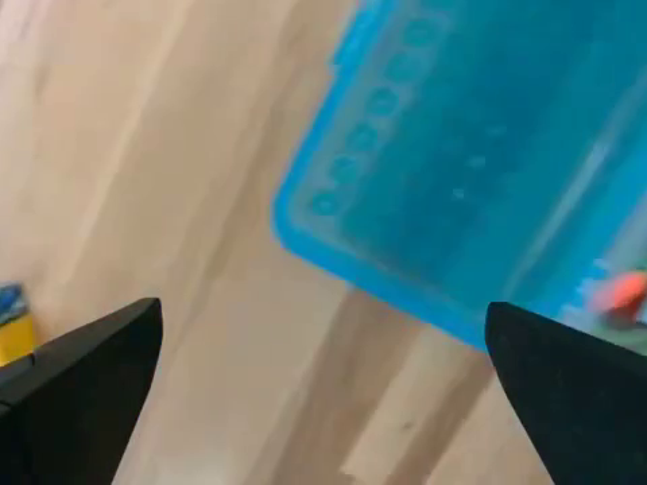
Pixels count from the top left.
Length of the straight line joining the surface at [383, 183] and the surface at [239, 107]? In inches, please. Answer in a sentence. distance from the surface at [383, 183] to the surface at [239, 107] is roughly 3.1 in
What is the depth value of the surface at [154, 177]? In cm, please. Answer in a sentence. The camera sees the surface at [154, 177] at a depth of 21.4 cm.
